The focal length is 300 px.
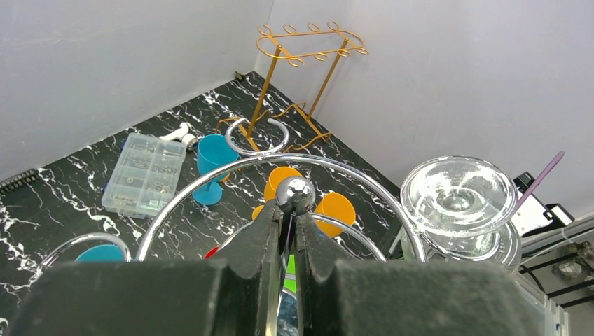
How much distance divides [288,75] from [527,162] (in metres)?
0.740

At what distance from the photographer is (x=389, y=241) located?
2.859 ft

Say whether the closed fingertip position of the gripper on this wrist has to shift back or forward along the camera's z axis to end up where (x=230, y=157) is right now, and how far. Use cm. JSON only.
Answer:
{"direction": "forward", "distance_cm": 52.2}

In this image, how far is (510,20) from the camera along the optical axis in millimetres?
635

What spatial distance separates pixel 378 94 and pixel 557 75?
402 millimetres

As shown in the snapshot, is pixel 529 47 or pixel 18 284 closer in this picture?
pixel 18 284

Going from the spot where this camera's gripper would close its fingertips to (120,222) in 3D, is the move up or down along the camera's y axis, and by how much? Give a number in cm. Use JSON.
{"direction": "down", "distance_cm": 9.1}

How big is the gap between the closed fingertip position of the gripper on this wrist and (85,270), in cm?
11.8

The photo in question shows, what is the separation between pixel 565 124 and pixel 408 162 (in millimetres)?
382

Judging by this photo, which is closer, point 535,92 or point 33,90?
point 33,90

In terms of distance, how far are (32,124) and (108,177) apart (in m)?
0.174

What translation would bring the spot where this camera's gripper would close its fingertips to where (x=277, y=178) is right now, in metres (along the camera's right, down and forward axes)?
(-0.028, -0.002, 0.518)

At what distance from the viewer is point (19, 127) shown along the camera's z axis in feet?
1.819

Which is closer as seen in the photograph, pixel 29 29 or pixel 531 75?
pixel 29 29

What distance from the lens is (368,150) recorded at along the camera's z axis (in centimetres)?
101.4

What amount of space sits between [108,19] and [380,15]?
0.627 m

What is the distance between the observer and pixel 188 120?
0.872 metres

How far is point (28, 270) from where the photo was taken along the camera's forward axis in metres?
0.535

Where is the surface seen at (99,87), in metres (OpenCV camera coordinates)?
(-0.409, -0.179, 0.640)

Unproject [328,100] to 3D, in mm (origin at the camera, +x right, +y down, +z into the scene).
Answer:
(124, -234, 1005)

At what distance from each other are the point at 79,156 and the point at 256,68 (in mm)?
660

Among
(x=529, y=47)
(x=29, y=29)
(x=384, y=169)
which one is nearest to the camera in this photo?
(x=29, y=29)

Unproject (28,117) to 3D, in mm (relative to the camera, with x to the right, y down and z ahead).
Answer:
(-490, -100, 556)

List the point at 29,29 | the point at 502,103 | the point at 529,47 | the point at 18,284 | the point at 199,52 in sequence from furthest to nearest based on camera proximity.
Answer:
1. the point at 199,52
2. the point at 502,103
3. the point at 529,47
4. the point at 18,284
5. the point at 29,29

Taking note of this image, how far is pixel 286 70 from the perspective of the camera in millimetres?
1043

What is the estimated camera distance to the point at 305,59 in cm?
97.8

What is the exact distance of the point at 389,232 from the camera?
0.893m
